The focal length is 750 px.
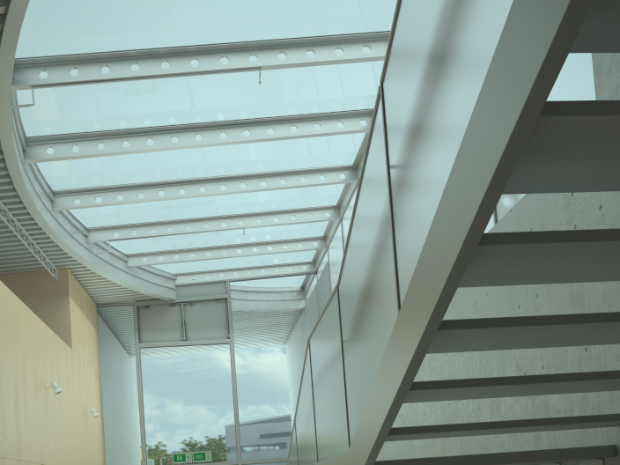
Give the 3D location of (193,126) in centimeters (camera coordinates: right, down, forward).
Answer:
(-144, -124, 1000)

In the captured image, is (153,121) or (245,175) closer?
(153,121)

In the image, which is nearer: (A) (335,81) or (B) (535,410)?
(B) (535,410)

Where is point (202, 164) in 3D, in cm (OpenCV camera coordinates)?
(-150, -89, 1116)

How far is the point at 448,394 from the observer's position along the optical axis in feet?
11.3

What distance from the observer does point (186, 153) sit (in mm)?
10750

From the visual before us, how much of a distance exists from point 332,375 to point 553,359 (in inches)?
60.8

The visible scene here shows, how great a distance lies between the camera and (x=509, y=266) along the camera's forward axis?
263 cm

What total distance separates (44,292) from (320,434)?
28.9ft

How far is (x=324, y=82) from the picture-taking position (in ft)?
31.1

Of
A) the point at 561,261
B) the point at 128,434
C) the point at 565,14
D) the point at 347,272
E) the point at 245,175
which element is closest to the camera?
the point at 565,14

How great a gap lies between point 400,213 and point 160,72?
5779 mm

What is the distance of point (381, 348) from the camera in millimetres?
3413

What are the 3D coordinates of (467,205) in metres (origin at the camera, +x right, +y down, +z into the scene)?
(0.45, -0.07, 2.24)

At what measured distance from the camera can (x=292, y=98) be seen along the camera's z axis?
31.9 feet

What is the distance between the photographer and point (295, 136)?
10.2 m

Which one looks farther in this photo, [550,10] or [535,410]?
[535,410]

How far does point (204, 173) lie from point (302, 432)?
5650mm

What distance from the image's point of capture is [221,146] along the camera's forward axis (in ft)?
35.1

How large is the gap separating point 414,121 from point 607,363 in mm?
2345

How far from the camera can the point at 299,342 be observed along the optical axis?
16.2m

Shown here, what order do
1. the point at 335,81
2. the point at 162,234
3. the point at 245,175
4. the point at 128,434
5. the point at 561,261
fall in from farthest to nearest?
the point at 128,434 → the point at 162,234 → the point at 245,175 → the point at 335,81 → the point at 561,261

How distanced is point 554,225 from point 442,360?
2.72m
